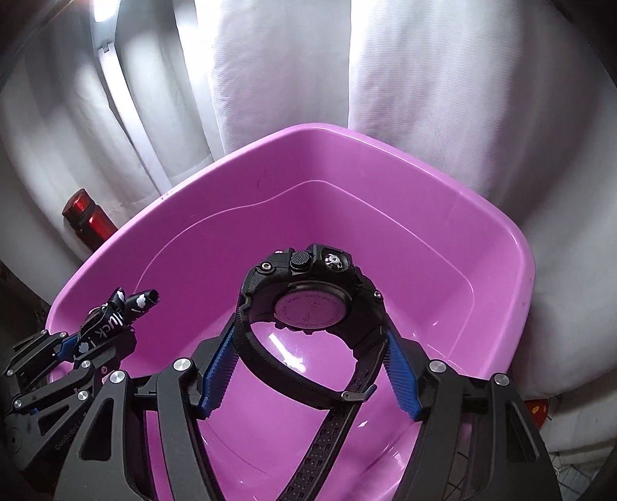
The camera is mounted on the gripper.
What's the front-to-back distance from the spot at (x=434, y=363) to the spot at (x=346, y=125), relative to the camera? Give it in centimetres. No need to be exact. Answer in JSON.
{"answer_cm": 16}
Order the spot at (x=160, y=213) and the spot at (x=381, y=398) by distance to the camera: which is closest? Answer in JSON.
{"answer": "spot at (x=160, y=213)"}
The spot at (x=164, y=175) or the spot at (x=224, y=182), which one's closer? Answer in JSON.
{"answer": "spot at (x=224, y=182)"}
Can you estimate how far the spot at (x=346, y=125) is from the spot at (x=233, y=242)? Give it in centimetres. No need to be exact. Answer in JSON.
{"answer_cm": 18}
